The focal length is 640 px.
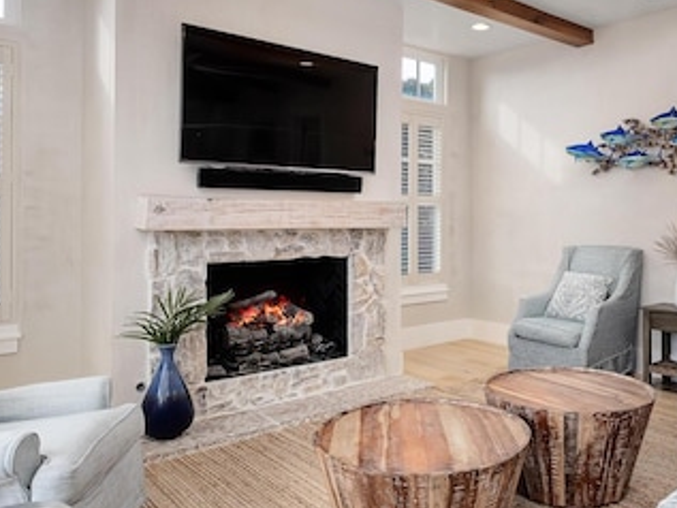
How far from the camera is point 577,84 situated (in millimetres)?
5247

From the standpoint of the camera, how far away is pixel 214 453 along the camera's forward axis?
3.52m

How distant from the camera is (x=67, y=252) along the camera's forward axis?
434 centimetres

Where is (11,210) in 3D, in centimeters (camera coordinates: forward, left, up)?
(419, 190, 27)

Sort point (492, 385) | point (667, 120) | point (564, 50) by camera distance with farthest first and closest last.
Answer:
point (564, 50)
point (667, 120)
point (492, 385)

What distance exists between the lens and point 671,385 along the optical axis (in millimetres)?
4306

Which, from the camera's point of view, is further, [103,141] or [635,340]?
[635,340]

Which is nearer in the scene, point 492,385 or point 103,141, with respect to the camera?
point 492,385

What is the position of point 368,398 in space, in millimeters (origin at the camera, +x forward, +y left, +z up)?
(4421, -227, -973)

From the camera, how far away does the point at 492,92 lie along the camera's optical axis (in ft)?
19.8

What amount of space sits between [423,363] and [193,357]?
6.76 ft

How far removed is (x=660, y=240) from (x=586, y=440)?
107 inches

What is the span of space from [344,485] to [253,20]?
10.2ft

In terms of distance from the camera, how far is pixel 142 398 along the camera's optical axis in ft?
13.1

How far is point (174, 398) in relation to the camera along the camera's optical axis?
12.1ft

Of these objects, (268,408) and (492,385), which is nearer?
(492,385)

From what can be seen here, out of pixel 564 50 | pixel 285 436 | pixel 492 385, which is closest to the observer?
pixel 492 385

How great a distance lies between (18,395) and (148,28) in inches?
85.8

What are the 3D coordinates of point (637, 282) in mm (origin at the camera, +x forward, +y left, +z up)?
(4701, -2331, -228)

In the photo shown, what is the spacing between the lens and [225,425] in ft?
13.0

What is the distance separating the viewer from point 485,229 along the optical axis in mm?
6172

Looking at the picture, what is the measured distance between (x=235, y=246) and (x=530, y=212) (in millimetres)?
2843

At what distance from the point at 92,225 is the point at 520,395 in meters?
2.79
